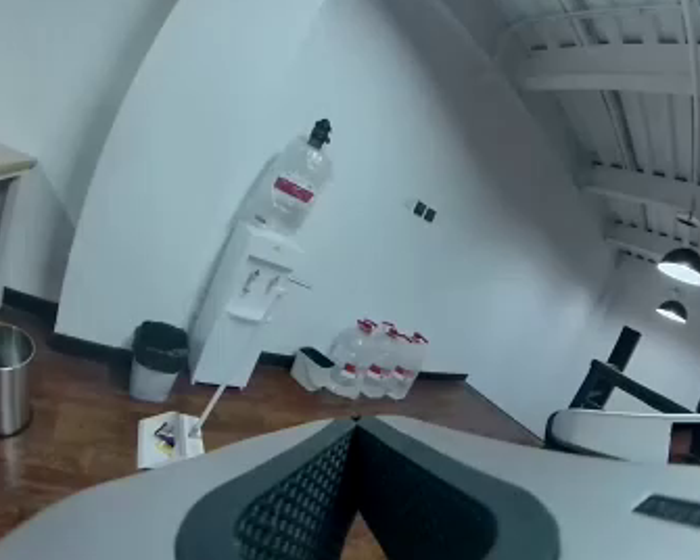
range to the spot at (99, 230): 1.09 metres
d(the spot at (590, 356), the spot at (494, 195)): 5.12 metres
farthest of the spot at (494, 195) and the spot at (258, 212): the spot at (494, 195)
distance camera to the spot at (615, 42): 1.50 metres
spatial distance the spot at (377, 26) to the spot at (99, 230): 1.82 metres
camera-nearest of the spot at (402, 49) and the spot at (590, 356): the spot at (402, 49)
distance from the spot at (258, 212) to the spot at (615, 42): 2.77 metres
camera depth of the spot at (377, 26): 1.51 metres
